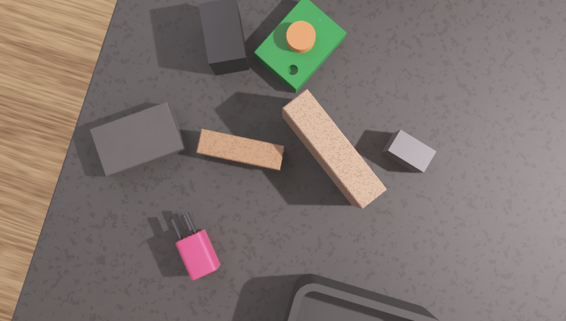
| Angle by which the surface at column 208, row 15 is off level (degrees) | 0° |
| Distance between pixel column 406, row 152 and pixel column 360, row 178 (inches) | 2 in |
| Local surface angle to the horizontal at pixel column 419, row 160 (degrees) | 0° |
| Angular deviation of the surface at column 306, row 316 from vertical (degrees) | 90° |
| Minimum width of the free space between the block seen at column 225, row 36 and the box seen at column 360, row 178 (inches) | 2 in |
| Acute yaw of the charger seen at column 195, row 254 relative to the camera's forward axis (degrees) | 25° |
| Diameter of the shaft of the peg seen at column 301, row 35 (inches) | 1 in |
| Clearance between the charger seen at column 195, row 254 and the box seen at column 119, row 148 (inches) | 2 in |
